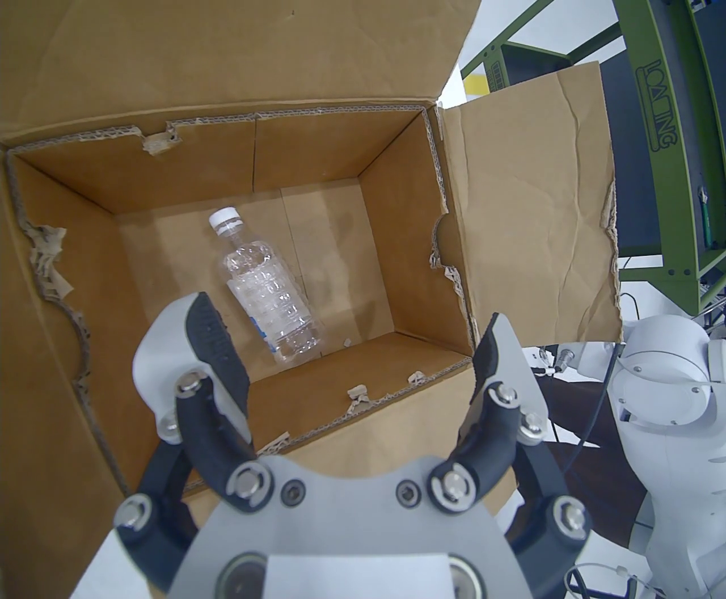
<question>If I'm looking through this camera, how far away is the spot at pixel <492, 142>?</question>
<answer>22.3 centimeters</answer>
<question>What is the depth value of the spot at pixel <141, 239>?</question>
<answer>28.1 centimeters</answer>
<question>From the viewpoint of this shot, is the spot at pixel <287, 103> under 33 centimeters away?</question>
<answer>yes</answer>
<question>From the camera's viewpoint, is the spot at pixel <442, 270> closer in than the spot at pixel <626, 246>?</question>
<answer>yes</answer>
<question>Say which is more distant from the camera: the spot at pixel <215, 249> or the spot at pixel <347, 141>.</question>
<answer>the spot at pixel <215, 249></answer>
